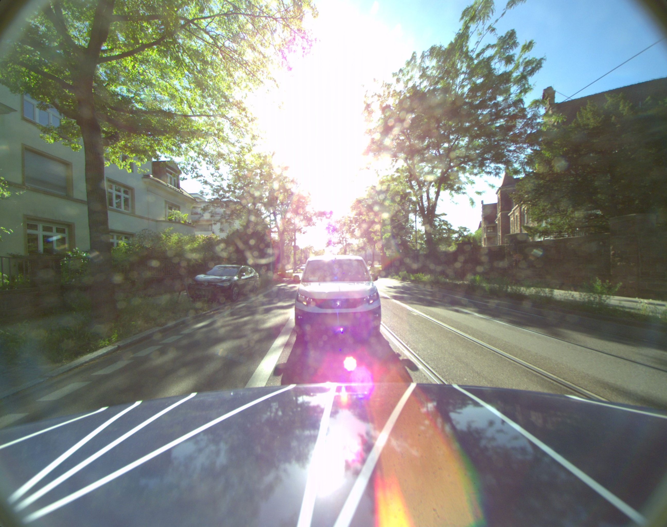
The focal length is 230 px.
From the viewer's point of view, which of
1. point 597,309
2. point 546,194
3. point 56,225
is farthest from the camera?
point 546,194

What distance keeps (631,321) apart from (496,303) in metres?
3.60

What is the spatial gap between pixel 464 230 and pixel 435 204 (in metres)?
71.9

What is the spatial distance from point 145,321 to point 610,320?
1191cm

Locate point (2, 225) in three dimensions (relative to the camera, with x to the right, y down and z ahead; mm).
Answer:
(-13772, -1685, 9703)

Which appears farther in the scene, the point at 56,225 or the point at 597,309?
the point at 56,225

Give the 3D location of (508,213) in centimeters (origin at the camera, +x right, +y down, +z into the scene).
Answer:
(4055, -1233, 5483)

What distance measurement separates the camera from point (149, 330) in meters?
5.81

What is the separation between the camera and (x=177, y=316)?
287 inches

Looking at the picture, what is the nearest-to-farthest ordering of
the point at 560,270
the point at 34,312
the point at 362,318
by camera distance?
the point at 362,318, the point at 34,312, the point at 560,270

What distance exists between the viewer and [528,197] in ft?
50.6

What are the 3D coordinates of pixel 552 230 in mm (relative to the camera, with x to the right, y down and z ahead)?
(15436, -2533, 16591)

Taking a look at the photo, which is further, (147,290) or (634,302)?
(147,290)

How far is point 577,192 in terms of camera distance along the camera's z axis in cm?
1231

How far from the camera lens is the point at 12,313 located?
6.16 meters

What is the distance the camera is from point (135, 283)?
10.2 m

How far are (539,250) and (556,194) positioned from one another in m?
4.44

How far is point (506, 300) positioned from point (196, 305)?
11.4 meters

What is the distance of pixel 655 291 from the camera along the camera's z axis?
289 inches

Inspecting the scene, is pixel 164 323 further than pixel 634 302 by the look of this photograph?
No

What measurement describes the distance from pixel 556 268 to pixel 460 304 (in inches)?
207

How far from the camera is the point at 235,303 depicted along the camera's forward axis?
10.4m

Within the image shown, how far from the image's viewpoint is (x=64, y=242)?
12370 millimetres
